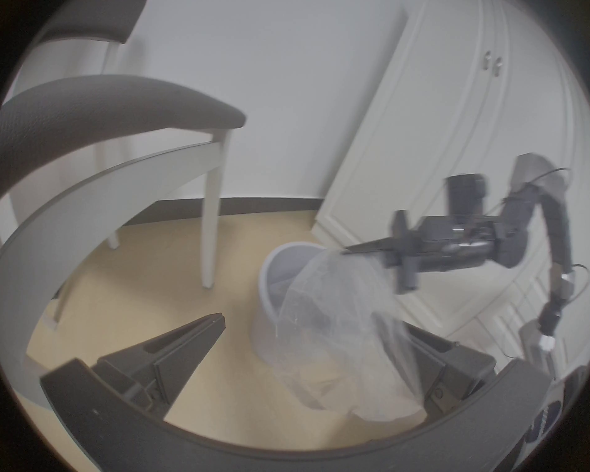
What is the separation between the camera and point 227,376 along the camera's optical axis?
0.879ft

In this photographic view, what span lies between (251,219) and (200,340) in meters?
0.742

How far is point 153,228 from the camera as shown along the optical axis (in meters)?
0.491

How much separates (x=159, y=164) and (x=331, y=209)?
0.705 m

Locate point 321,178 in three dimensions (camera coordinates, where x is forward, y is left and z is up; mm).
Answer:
(967, -165, 359)

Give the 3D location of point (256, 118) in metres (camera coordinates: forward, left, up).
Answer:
(0.518, 0.147, 0.448)

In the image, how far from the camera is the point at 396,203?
0.517m

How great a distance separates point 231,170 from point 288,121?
0.322 meters

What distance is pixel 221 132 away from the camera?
0.205m

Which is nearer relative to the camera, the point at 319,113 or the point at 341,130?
the point at 319,113

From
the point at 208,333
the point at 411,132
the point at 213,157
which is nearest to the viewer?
the point at 208,333

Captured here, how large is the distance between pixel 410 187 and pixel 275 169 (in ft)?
1.900

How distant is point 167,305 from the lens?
33.1cm

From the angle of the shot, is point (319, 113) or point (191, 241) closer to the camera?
point (191, 241)

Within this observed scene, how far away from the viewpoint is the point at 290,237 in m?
0.780

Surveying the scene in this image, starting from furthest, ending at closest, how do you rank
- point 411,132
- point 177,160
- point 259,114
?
point 259,114 → point 411,132 → point 177,160

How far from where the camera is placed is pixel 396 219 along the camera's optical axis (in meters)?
0.191

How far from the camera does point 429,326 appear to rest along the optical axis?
461 mm

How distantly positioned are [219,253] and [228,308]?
214mm

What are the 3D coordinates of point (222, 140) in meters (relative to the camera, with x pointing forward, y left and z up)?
(0.214, 0.113, 0.148)

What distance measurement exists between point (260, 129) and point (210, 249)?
504mm

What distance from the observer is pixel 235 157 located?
22.77 inches

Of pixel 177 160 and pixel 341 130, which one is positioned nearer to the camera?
pixel 177 160
